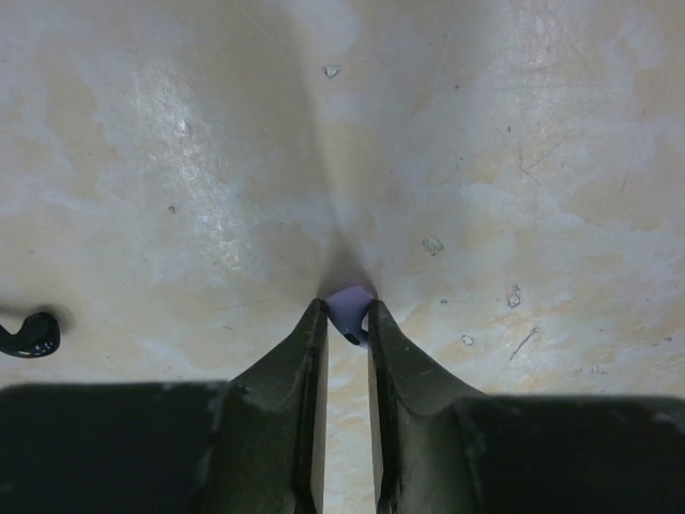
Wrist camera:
I need the actual distance from the point at (416, 31) to the point at (361, 19), not the on-screen one. -> Roughly 1.4 cm.
Give me the depth of the point at (9, 351). -> Roughly 14.8 cm from the viewpoint.
Can you tell how far the point at (216, 87) is from the camera? -> 10.8 cm.
Is the point at (228, 396) out past 2 cm from the camera? -> yes
Determine the distance from the point at (374, 190) to the point at (9, 351). -> Roughly 14.2 cm.
Could you estimate how far the point at (374, 190) is from the camera? -> The camera is 12.5 cm from the point at (374, 190).
depth of the point at (538, 20) -> The camera is 9.9 cm from the point at (538, 20).
If I'm looking through this camera, how far away is the point at (361, 19)? -> Somewhere near 9.9 cm.
